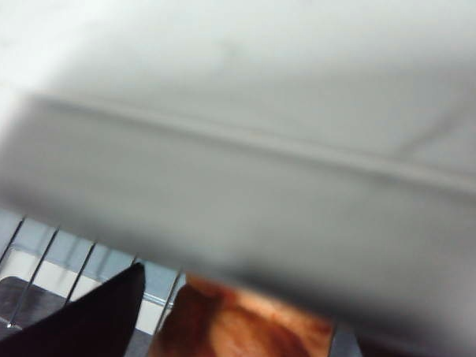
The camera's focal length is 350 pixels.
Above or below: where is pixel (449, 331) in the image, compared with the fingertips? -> below
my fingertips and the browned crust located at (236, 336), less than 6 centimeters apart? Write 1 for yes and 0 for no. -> 1
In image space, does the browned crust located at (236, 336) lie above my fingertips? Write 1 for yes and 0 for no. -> 0
